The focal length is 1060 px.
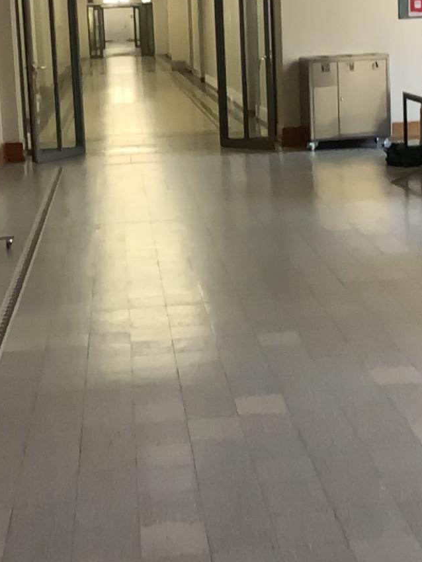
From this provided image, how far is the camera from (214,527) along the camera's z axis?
327cm

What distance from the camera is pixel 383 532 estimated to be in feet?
10.5

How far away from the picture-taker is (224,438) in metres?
3.90

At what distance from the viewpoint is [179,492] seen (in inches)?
138

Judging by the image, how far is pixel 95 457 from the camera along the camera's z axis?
3780 millimetres

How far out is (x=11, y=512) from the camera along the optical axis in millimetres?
3421

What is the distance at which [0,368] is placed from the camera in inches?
185
